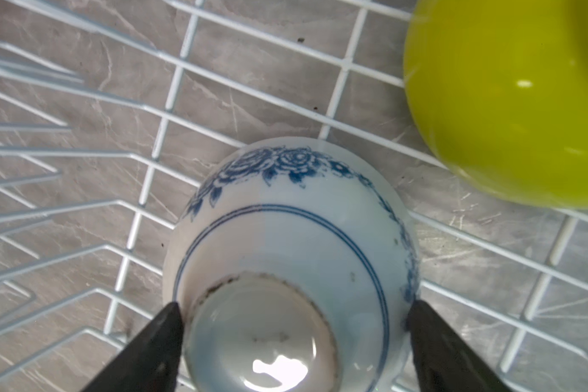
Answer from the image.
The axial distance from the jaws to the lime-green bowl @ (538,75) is 0.5 in.
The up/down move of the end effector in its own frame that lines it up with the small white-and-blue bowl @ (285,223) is 1.4 in up.
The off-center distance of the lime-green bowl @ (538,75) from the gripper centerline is 2.5 in right.
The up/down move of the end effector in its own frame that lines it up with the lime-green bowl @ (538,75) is 2.8 in up.
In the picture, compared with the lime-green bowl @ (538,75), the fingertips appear lower.
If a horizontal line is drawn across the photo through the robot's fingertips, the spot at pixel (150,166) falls above it.
